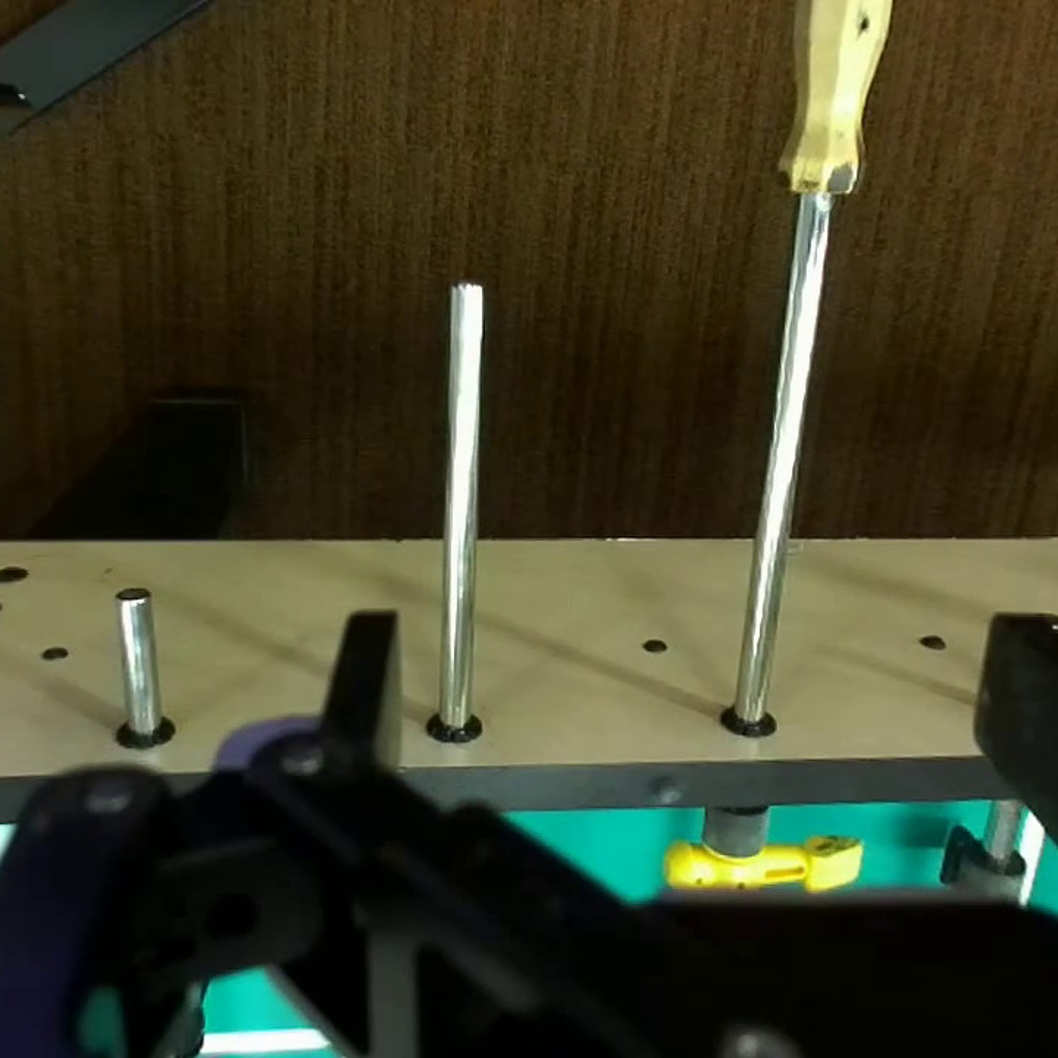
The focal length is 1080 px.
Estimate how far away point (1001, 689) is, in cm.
15.6
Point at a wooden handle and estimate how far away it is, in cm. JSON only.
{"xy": [832, 63], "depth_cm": 43.2}
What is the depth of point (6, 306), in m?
1.24
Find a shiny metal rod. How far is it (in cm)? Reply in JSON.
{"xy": [747, 717], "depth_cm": 53.2}
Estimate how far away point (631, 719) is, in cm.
54.2
